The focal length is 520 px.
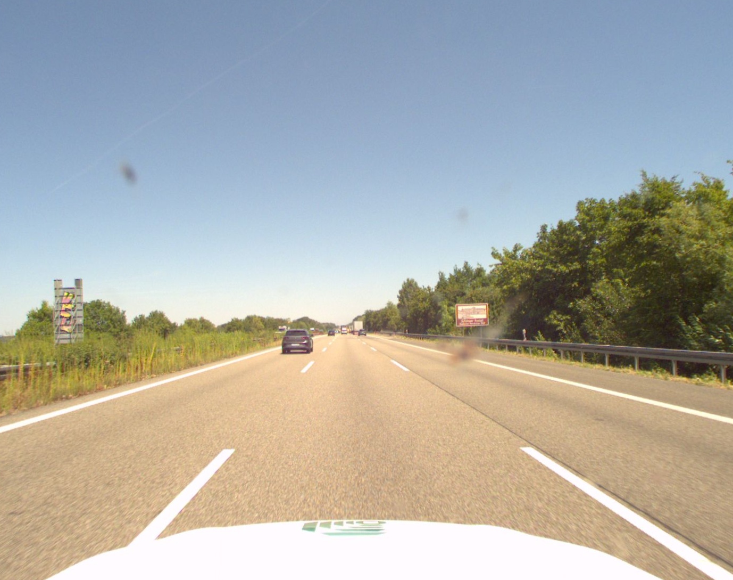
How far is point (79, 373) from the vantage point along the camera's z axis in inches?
540

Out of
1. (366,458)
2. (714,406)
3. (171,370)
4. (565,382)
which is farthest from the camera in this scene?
(171,370)

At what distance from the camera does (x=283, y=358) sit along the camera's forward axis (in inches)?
1044

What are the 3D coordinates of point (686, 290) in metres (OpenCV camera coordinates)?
(12.35, 0.08, 20.90)

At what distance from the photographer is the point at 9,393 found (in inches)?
386

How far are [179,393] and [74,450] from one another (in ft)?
19.4

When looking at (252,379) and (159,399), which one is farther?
(252,379)

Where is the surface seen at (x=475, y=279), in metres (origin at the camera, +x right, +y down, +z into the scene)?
(15.76, -1.36, 77.73)

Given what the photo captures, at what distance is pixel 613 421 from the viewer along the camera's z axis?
812 cm

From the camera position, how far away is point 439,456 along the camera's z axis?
5.98 metres

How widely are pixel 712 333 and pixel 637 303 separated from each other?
6.96m

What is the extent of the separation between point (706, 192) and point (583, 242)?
13.0 m

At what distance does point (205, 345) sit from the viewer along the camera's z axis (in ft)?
87.3

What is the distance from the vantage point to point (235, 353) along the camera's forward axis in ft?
102

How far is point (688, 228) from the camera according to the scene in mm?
19298

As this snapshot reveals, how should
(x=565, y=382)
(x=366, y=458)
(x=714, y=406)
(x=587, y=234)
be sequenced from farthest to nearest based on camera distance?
1. (x=587, y=234)
2. (x=565, y=382)
3. (x=714, y=406)
4. (x=366, y=458)

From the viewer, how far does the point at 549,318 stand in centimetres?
3226

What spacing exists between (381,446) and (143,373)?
1282 cm

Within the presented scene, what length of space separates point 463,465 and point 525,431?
2054mm

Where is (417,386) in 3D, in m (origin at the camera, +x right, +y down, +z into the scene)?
(1.25, 2.46, 13.06)

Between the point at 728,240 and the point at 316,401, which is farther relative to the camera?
the point at 728,240

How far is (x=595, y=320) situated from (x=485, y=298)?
23.3m

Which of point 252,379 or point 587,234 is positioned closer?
point 252,379
